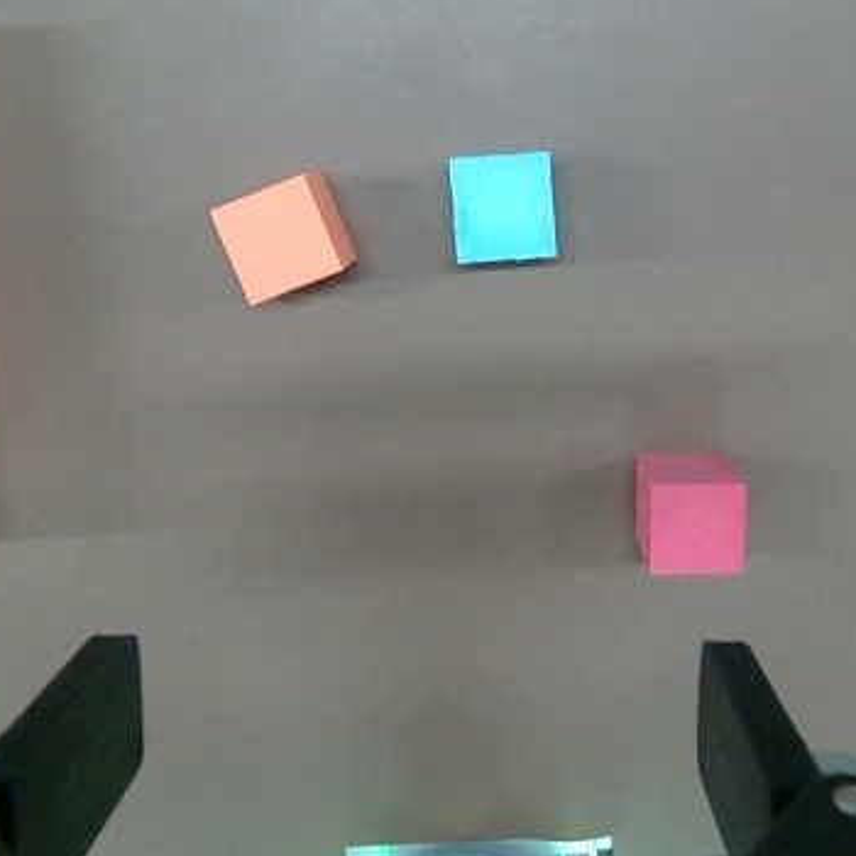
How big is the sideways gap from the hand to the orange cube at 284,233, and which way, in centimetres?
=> Left by 10.6 centimetres.
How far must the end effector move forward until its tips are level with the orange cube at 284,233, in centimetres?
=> Approx. 39.2 centimetres.
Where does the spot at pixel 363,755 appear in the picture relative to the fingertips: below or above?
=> Below.
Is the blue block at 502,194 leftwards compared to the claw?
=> No.
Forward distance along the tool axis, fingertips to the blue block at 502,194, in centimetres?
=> Approx. 39.4 centimetres.
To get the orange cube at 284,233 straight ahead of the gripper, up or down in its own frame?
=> Up.
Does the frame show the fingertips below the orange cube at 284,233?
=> Yes.
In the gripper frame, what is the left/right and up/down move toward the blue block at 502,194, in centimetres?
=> Right by 2.0 centimetres, up by 9.1 centimetres.
